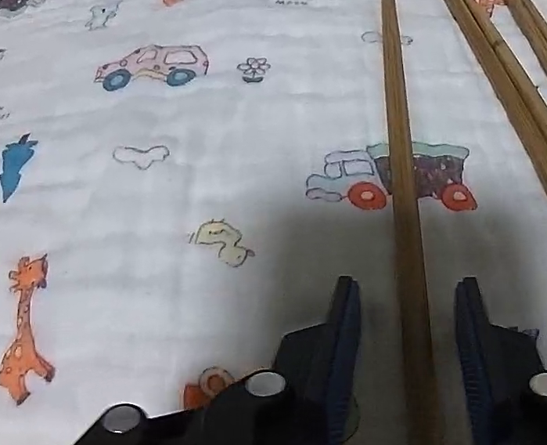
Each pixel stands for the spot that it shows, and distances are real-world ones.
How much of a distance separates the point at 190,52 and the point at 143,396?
0.144 meters

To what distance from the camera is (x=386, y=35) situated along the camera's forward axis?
0.193 metres

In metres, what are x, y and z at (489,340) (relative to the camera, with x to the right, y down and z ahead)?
(0.041, 0.024, 0.085)

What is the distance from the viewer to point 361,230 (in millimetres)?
144

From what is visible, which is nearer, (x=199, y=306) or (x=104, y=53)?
(x=199, y=306)

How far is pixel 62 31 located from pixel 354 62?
16.2 cm

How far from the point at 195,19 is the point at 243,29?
0.029 meters

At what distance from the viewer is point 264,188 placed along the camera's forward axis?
15.7cm

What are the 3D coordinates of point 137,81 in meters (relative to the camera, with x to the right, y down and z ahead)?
(-0.061, -0.057, 0.196)

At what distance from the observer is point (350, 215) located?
5.79 inches

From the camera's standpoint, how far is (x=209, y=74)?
0.193 metres

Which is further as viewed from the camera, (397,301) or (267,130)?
(267,130)

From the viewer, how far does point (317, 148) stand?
0.164 m

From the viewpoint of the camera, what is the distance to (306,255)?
0.142 metres

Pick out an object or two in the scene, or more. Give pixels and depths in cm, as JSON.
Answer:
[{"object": "printed cloth", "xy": [106, 150], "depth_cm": 17.6}]

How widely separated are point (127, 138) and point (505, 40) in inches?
6.41

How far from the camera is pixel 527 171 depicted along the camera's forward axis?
14.7 cm

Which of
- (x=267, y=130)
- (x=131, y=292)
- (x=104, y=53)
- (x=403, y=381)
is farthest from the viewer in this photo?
(x=104, y=53)
